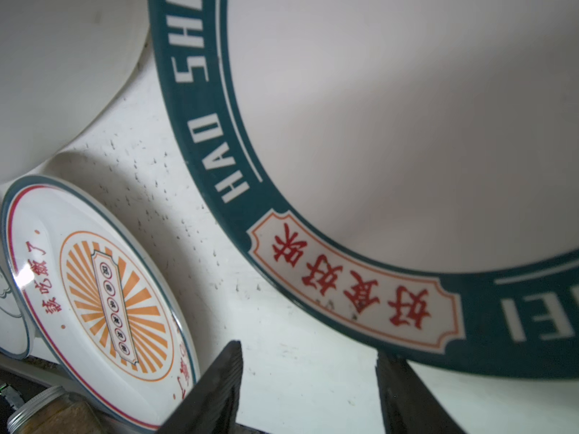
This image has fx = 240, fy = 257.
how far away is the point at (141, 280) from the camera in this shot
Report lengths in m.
The depth is 0.156 meters.
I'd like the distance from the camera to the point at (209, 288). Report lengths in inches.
Its depth is about 5.5 inches.
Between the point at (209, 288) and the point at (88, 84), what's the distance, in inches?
3.8 inches
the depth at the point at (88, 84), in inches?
Around 3.7 inches.
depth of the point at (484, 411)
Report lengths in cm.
Its depth is about 9.0 centimeters.
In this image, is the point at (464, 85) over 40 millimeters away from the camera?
Yep
